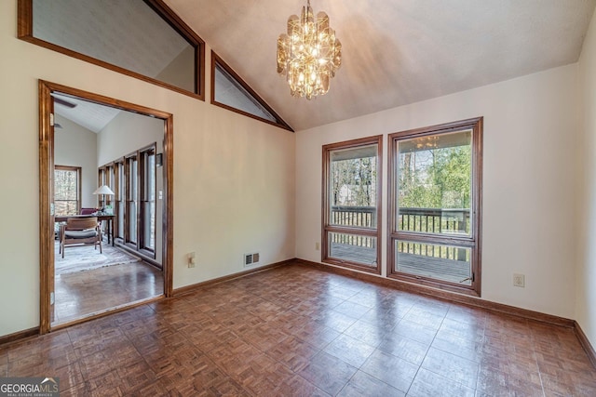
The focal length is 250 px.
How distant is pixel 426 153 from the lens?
3.28 metres

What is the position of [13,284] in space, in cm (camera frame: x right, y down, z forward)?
(-232, 71, 201)

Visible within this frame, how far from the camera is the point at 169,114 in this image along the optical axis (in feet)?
9.59

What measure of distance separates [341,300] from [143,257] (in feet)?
12.5

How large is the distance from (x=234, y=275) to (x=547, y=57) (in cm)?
434

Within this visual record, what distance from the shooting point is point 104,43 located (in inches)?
108

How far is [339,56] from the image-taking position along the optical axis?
7.02ft

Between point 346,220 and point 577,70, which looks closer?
point 577,70

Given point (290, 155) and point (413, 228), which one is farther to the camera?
point (290, 155)

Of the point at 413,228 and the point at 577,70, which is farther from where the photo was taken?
the point at 413,228

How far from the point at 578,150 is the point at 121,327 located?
450cm

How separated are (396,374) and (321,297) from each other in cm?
137

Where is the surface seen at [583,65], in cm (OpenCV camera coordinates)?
(251, -117, 216)

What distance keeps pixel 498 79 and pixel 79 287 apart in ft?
18.4

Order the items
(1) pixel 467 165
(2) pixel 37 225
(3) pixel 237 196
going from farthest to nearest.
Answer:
1. (3) pixel 237 196
2. (1) pixel 467 165
3. (2) pixel 37 225

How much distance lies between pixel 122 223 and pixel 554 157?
7.70 meters

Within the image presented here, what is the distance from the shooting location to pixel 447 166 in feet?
10.3

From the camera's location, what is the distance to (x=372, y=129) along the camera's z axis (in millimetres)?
3672

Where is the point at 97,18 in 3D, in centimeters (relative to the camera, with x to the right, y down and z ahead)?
(-227, -205, 278)

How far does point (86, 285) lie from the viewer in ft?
10.8

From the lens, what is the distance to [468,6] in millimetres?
2105

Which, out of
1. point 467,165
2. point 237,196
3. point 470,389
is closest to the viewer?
point 470,389

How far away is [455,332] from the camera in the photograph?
7.29 ft
